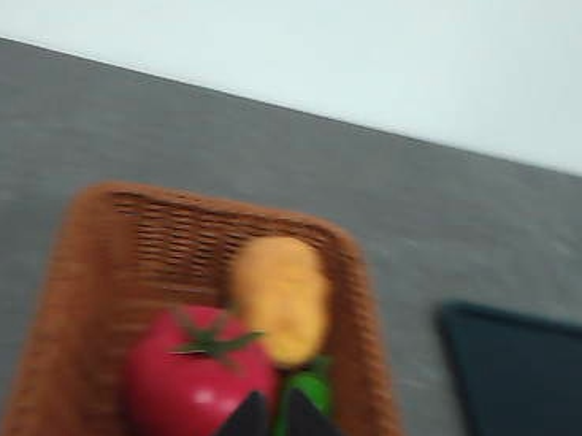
In the photo, the tomato near [194, 381] is found to the left of the gripper.
The basket near [100, 332] is positioned to the gripper's left.
Looking down the gripper's axis, the fingertips are behind the tomato near [194, 381] by 20 centimetres.
